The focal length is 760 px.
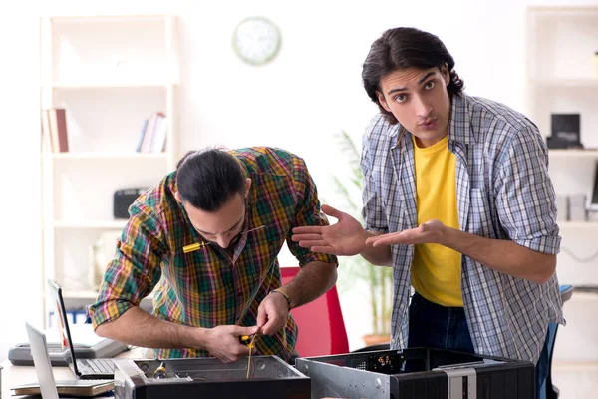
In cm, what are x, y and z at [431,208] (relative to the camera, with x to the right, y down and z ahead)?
(36, 3, 208)

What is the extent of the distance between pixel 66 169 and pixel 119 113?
1.75 ft

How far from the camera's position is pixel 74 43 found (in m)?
5.24

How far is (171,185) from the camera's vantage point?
1.97 meters

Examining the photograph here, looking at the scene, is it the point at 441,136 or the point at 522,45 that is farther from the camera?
the point at 522,45

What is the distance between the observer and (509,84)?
16.5 ft

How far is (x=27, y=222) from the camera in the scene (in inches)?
209

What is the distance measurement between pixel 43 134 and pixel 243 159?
10.8 ft

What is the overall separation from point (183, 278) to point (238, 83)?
330 centimetres

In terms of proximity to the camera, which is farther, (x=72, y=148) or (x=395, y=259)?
(x=72, y=148)

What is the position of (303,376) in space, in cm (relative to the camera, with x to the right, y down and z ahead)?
(1, 34, 146)

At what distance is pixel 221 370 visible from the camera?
5.63 feet

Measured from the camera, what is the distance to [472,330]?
6.49 ft

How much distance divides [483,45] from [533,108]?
534 mm

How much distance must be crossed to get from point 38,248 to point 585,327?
3.74 metres

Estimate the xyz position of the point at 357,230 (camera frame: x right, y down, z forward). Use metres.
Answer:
(0.15, 0.08, 2.02)

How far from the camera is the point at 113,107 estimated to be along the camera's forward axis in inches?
204

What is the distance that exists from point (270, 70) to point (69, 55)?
140 centimetres

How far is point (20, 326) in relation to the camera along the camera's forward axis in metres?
5.32

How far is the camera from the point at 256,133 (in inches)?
204

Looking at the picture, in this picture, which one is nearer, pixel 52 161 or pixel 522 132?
pixel 522 132
